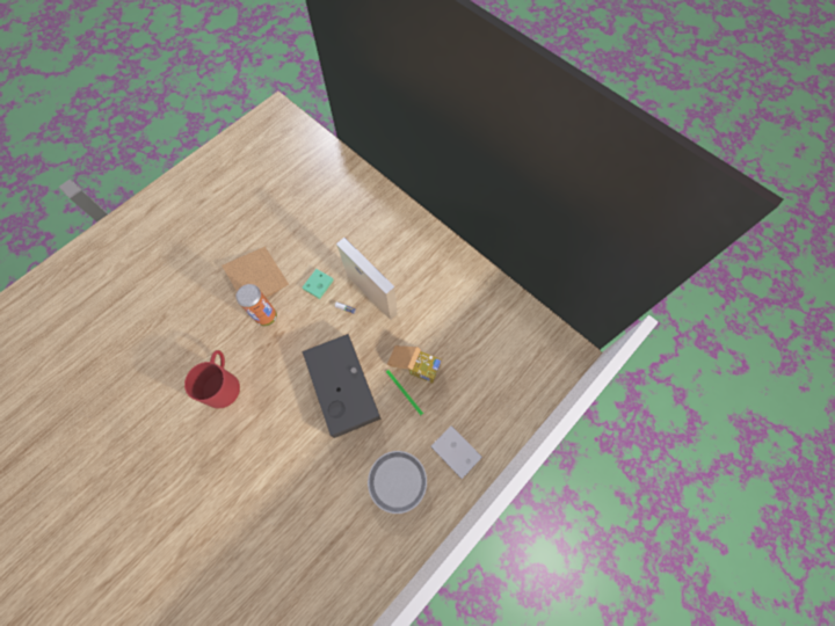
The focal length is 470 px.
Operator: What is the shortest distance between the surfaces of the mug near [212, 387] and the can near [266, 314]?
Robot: 9.9 centimeters
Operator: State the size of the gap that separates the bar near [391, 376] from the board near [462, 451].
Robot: 6.1 centimeters
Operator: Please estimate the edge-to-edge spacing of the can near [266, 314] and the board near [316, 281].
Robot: 8.1 centimeters
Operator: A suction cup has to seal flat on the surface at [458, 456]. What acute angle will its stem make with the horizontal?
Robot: 90 deg
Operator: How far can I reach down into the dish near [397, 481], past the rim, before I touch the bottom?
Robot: 2.1 centimeters
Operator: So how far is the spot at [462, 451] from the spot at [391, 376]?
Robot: 22.7 centimeters
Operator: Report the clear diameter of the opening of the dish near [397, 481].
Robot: 11.7 centimeters
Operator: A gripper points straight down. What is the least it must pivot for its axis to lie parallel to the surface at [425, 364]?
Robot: 90 deg
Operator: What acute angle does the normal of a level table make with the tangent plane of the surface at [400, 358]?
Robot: 43 deg
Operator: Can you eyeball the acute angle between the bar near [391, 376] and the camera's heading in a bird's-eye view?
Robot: 38 deg
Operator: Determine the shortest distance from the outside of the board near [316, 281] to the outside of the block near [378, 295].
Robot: 3.4 centimeters
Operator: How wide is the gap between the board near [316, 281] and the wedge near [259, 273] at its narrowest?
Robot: 3.8 centimeters
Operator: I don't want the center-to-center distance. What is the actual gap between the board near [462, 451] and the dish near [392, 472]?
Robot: 4.1 centimeters
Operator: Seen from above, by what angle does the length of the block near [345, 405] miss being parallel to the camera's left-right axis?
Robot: 68 deg
